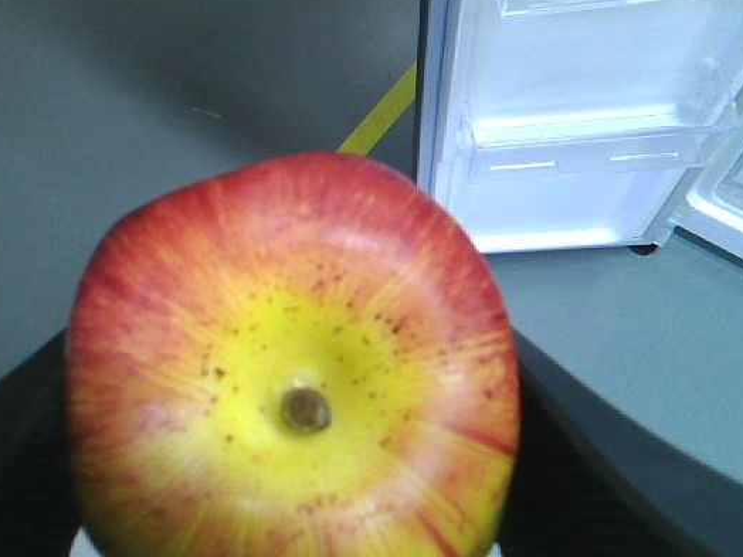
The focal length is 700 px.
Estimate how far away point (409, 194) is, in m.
0.11
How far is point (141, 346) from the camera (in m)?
0.09
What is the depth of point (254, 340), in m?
0.09
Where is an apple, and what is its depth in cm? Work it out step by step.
Pixel: (292, 376)
Endpoints: (67, 354), (514, 354)
Size in pixels = 514 - 67 = 447 px
Physical size: about 6.1 cm
Depth = focal length * physical size / size in pixels = 700 * 6.1 / 447 = 9.6 cm
